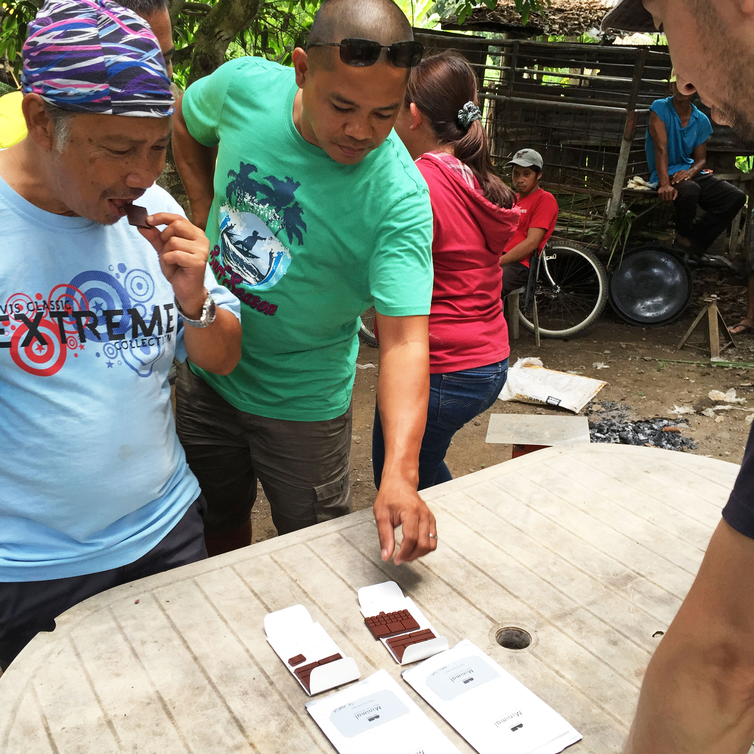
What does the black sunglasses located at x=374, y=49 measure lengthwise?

0.16 meters or so.

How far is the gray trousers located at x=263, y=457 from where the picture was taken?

I'd estimate 1.82 meters.

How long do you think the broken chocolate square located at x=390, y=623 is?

I make the broken chocolate square located at x=390, y=623 about 0.06 meters.

